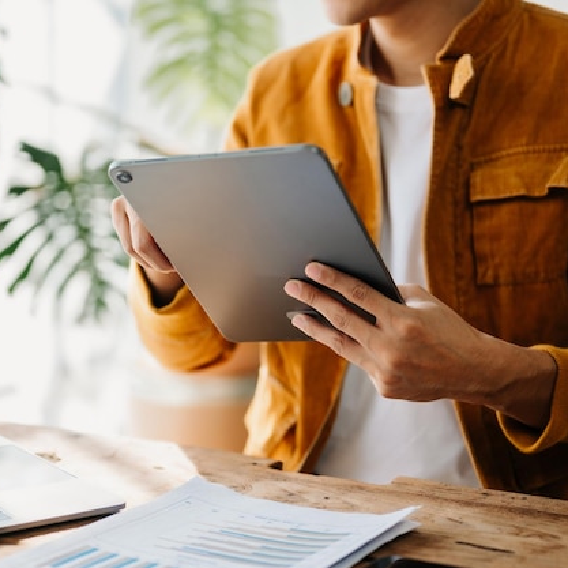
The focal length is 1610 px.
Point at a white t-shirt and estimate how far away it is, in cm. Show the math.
Location: (363, 409)
Opposite edges: (390, 480), (406, 87)
Span in pixels = √((406 - 390)² + (480 - 87)²) = 393 px
Actual span ≈ 40.8 cm
Depth = focal length × actual span / span in pixels = 1610 × 40.8 / 393 = 167.1 cm
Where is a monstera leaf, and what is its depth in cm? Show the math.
Location: (63, 234)
Opposite edges: (37, 147), (89, 319)
Span in pixels = √((89 - 37)² + (319 - 147)²) = 180 px
Actual span ≈ 29.1 cm
Depth = focal length × actual span / span in pixels = 1610 × 29.1 / 180 = 260.3 cm
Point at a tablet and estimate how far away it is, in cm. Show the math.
Location: (251, 229)
Opposite edges: (109, 175), (398, 292)
Span in pixels = √((398 - 109)² + (292 - 175)²) = 312 px
Actual span ≈ 26.4 cm
Depth = focal length × actual span / span in pixels = 1610 × 26.4 / 312 = 136.2 cm
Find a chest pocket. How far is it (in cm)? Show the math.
Location: (526, 211)
Opposite edges: (497, 284), (552, 146)
Span in pixels = √((552 - 497)² + (284 - 146)²) = 149 px
Actual span ≈ 14.9 cm
Depth = focal length × actual span / span in pixels = 1610 × 14.9 / 149 = 161.0 cm
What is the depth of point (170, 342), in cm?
169.6
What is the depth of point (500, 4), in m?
1.661
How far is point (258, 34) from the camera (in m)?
3.051
